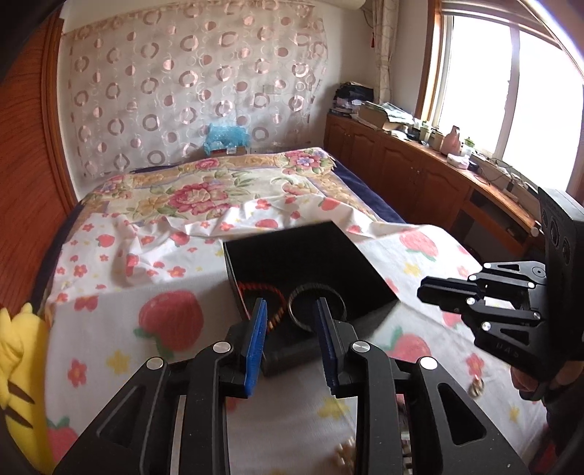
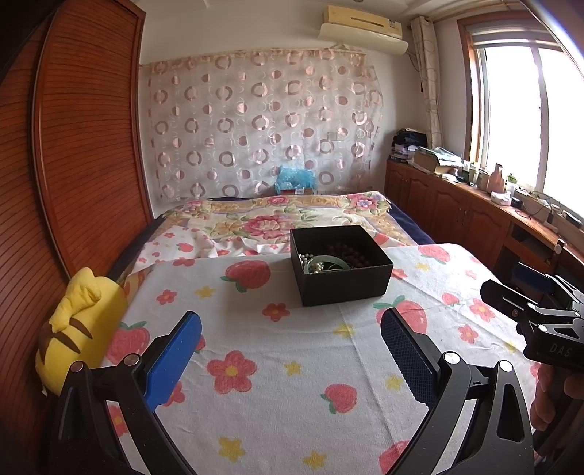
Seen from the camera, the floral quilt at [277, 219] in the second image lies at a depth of 123.9cm.
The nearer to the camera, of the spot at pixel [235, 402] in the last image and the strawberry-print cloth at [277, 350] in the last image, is the spot at pixel [235, 402] in the last image.
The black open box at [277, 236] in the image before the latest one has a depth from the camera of 23.7cm.
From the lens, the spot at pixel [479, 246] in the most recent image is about 107.5cm away.
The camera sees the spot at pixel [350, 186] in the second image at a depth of 212.8cm.
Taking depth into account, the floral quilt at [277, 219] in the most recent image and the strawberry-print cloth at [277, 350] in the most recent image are 104.1cm apart.
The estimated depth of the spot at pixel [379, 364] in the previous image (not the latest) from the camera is 6.5cm.
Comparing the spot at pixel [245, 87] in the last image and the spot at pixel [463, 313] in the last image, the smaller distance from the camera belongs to the spot at pixel [463, 313] in the last image.
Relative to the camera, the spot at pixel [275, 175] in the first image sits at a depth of 111.3cm.
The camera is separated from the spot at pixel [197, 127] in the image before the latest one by 156.0cm.
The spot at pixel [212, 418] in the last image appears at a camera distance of 16.1cm.
